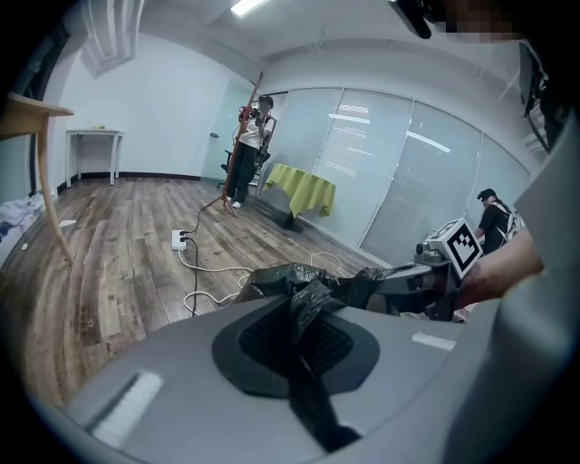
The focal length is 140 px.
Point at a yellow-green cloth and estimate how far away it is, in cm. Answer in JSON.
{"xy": [304, 186], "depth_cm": 135.4}
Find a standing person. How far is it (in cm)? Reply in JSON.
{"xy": [249, 149], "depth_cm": 167.6}
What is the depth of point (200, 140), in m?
2.177
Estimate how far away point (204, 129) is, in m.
2.096
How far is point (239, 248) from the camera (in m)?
1.026
